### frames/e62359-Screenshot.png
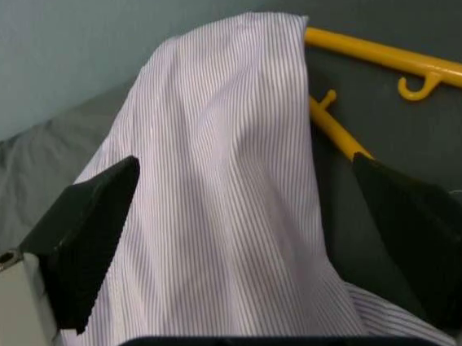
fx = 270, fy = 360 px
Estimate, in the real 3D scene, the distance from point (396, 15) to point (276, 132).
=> 16.4 cm
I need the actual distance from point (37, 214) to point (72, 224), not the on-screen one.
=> 36.4 cm
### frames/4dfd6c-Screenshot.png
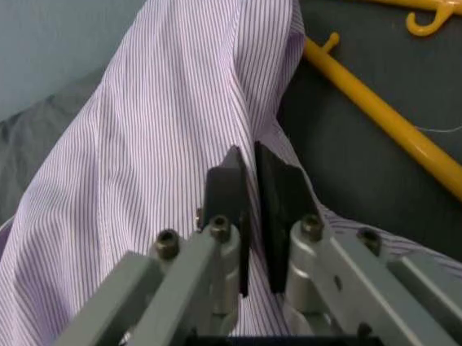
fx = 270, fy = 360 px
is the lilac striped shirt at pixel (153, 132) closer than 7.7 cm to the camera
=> nope
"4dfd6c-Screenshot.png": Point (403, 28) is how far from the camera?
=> 19.0 cm
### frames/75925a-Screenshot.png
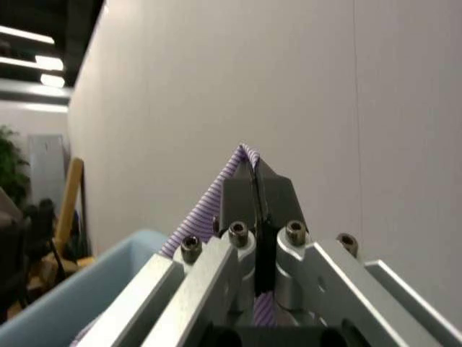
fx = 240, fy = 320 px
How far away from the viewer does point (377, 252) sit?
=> 38.4 cm
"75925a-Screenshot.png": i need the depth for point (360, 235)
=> 40.3 cm
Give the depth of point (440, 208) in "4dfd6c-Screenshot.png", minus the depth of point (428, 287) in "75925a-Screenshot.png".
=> -19.0 cm
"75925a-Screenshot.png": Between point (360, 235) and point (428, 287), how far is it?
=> 10.1 cm
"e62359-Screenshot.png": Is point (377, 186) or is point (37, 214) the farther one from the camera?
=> point (37, 214)
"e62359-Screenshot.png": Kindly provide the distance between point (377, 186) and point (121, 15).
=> 36.6 cm
